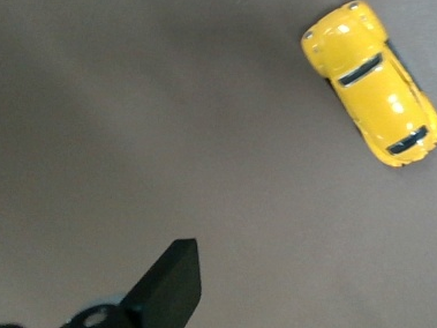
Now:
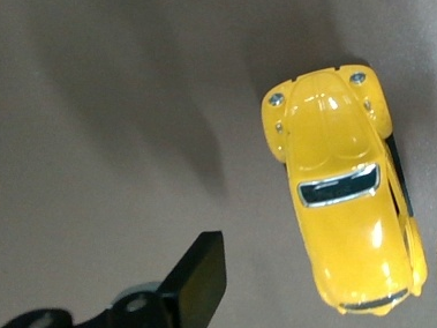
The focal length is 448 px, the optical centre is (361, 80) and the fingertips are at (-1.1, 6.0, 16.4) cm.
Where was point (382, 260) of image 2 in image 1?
[401, 108]
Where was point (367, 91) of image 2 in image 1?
[362, 14]
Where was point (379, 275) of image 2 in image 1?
[403, 119]
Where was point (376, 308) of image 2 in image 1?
[412, 149]
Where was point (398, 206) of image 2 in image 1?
[403, 75]
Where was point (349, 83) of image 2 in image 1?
[350, 11]
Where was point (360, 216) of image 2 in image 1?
[378, 84]
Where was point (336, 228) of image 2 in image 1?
[365, 95]
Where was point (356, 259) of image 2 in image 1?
[385, 111]
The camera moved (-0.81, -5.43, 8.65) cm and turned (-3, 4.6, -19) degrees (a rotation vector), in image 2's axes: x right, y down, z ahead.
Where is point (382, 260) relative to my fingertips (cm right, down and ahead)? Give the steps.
Match in image 1: (401, 108)
Lens distortion: small
Without the rotation = (401, 108) rotated by (3, -4.6, 19) degrees = (358, 90)
Shift in y = 90 - 260 = -170 px
Pixels from centre = 90 - 80 = 10 px
Depth = (focal length * move down - pixels from centre * move ahead) / shift = (448 * (-5.43) - 10 * 8.65) / (-170) = (-2432.64 - 86.5) / (-170) = -2519.14 / (-170) = 14.8 cm
Right of the camera = (x - centre x) * depth / focal length = (382 - 361) * 14.8 / 448 = 0.7 cm
Down from the camera = (y - centre y) * depth / focal length = (260 - 80) * 14.8 / 448 = 5.9 cm
Offset = (right, down, depth) - fingertips = (0.7, 5.9, 14.8) - (-1.1, 6.0, 16.4) = (1.8, -0.1, -1.6) cm
Would closing now pinch that exact spot? yes
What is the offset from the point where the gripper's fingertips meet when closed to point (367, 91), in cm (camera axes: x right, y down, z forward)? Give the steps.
Match in image 1: (362, 14)
Lens distortion: small
Without the rotation = (362, 14) rotated by (3, -4.6, 19) degrees = (352, -12)
Shift in y = -12 - 91 = -103 px
Pixels from centre = -12 - 80 = -92 px
Depth = (focal length * move down - pixels from centre * move ahead) / shift = (448 * (-5.43) - (-92) * 8.65) / (-103) = (-2432.64 - (-795.8)) / (-103) = -1636.84 / (-103) = 15.9 cm
Right of the camera = (x - centre x) * depth / focal length = (367 - 361) * 15.9 / 448 = 0.2 cm
Down from the camera = (y - centre y) * depth / focal length = (91 - 80) * 15.9 / 448 = 0.4 cm
Offset = (right, down, depth) - fingertips = (0.2, 0.4, 15.9) - (-1.1, 6.0, 16.4) = (1.3, -5.6, -0.5) cm
Would closing now pinch that exact spot? no
